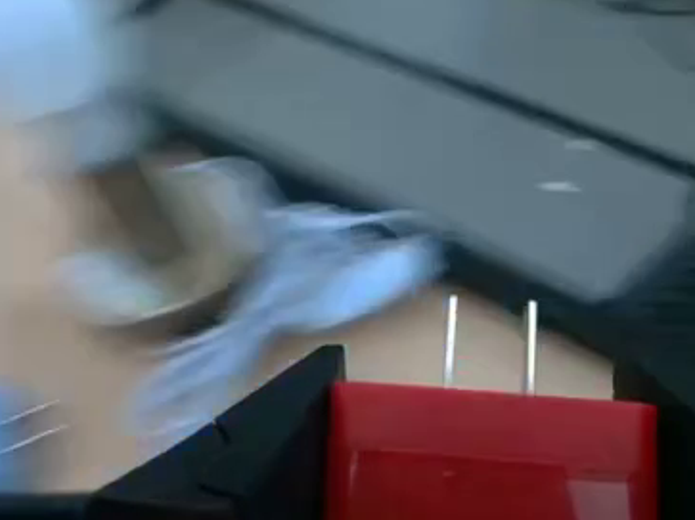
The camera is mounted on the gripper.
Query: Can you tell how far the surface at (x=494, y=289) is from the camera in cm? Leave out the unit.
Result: 29.4
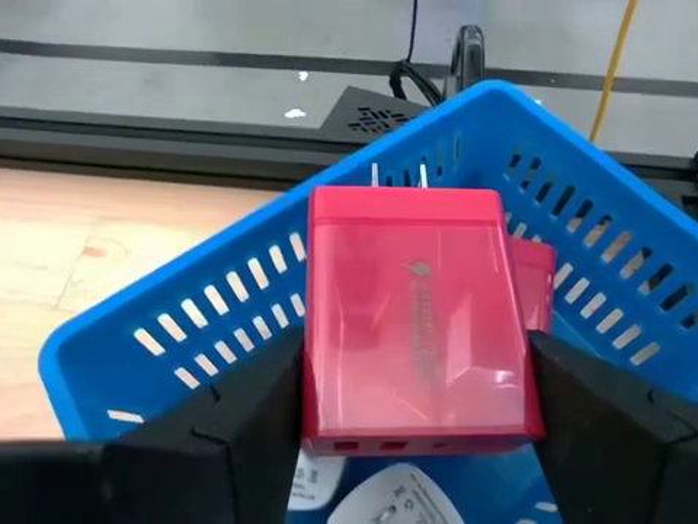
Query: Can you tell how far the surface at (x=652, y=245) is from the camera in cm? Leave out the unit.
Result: 12.4
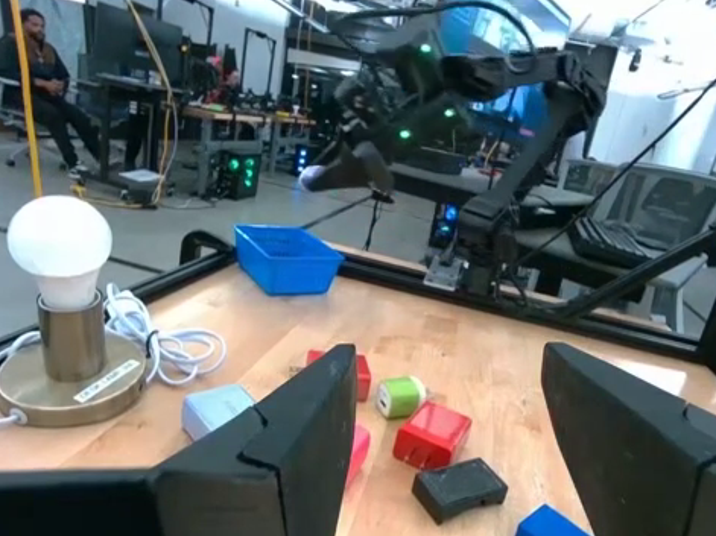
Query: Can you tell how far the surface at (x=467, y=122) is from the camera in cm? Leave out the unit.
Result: 60.4
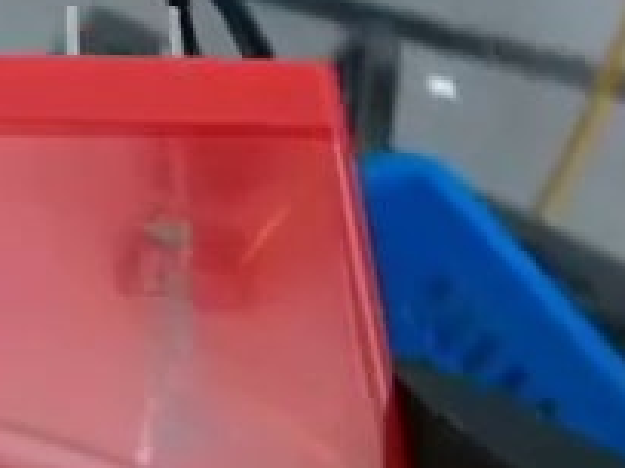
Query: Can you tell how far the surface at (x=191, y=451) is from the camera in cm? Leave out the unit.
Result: 8.6
